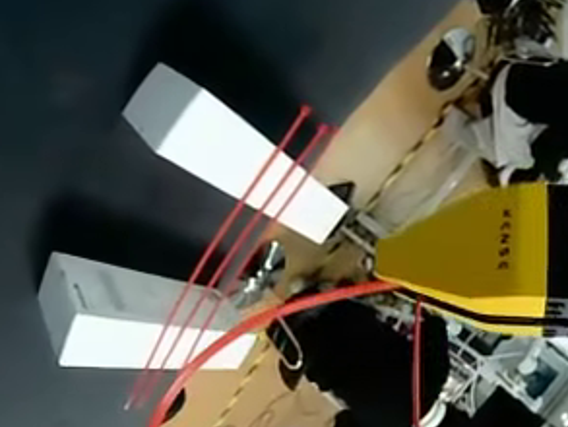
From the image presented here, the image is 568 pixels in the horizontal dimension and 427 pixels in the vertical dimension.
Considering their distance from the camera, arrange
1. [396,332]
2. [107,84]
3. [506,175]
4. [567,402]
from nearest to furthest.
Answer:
[107,84], [396,332], [506,175], [567,402]

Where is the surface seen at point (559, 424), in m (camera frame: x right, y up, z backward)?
(3.785, -2.912, -4.222)

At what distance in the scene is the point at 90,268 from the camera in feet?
1.380

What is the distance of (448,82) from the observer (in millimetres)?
1991

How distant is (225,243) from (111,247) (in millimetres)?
170

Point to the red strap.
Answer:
(413, 389)

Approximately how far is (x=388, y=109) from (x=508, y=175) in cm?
147.3

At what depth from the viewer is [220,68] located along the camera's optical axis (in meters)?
0.431

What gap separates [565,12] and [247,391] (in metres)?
3.346

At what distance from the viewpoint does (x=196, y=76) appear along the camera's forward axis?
419mm

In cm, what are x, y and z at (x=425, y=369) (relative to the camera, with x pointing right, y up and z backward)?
(51.9, -58.3, -138.3)

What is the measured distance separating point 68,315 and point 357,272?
7.758 feet

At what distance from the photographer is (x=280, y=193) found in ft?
1.430

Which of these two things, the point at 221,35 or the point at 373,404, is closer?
the point at 221,35

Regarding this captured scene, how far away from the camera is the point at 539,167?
166.3cm

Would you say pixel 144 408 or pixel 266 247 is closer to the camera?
pixel 144 408

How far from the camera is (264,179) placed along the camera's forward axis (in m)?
0.411

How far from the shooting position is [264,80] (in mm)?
474
